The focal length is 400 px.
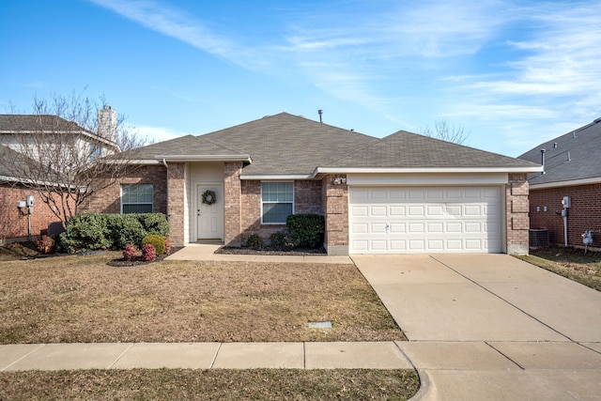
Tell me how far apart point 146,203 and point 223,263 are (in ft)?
19.4

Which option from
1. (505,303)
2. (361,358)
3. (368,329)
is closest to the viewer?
(361,358)

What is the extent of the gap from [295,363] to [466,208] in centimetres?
983

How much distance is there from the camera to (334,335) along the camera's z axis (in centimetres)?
577

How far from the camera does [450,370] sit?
4.65m

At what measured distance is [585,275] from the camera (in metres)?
9.87

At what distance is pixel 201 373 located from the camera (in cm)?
450

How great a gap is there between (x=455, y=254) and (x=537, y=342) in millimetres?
7199

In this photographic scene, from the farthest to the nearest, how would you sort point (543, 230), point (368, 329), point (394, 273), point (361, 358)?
point (543, 230)
point (394, 273)
point (368, 329)
point (361, 358)

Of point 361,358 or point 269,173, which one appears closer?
point 361,358

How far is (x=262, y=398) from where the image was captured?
3924 millimetres

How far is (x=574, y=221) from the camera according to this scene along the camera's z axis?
14719 mm

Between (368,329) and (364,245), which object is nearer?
(368,329)

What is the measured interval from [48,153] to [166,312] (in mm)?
9950

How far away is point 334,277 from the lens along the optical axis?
31.2 ft

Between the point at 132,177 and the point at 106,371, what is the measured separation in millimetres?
11985

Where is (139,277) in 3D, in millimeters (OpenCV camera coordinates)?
(-3776, 1805, 9414)

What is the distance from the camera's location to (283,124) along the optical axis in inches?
771

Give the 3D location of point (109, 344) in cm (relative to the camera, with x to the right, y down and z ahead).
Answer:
(-260, 196, 546)

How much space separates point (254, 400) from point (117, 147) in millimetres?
15158

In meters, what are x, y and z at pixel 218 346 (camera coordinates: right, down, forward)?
(-1.10, 1.95, 5.37)

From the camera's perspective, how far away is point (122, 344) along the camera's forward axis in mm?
5469

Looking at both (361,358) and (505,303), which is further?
(505,303)
